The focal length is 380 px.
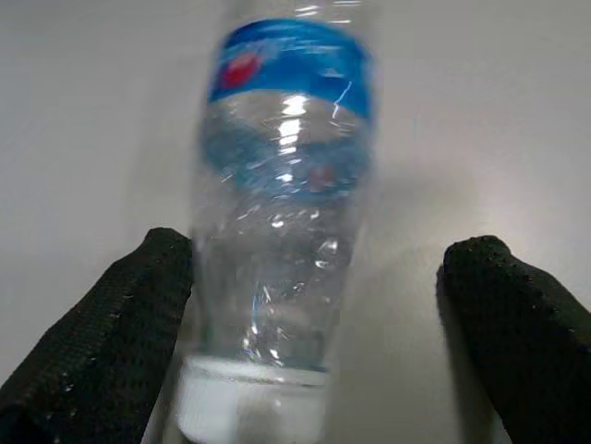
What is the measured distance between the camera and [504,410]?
0.073 m

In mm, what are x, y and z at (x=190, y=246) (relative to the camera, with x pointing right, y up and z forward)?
(-27, -7, 94)

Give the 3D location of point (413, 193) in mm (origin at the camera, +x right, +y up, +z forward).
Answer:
(36, 8, 118)

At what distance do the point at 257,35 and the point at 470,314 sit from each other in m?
0.084

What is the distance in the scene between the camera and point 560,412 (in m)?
0.061

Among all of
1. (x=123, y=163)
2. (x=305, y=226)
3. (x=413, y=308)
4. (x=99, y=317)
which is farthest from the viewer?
(x=123, y=163)

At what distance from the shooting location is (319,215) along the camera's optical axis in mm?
84

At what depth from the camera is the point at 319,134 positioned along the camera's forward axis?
0.087m

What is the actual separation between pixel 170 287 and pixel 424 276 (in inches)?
2.74

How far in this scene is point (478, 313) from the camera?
83mm

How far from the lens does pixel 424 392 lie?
94 mm

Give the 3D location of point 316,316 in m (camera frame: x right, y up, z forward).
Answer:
(0.004, -0.021, 0.080)

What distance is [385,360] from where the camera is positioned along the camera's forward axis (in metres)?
0.098

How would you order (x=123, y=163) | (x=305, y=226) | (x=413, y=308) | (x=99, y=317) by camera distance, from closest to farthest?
(x=99, y=317), (x=305, y=226), (x=413, y=308), (x=123, y=163)

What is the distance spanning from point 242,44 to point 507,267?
80 millimetres

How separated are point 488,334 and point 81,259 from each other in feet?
0.380

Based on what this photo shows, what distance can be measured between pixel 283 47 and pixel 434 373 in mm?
90

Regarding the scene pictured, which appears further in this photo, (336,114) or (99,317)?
(336,114)

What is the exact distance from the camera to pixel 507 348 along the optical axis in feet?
0.239

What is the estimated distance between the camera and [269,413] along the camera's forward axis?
70 mm

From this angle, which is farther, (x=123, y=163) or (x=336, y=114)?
(x=123, y=163)

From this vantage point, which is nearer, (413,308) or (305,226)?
(305,226)

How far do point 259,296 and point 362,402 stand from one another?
4.1 centimetres
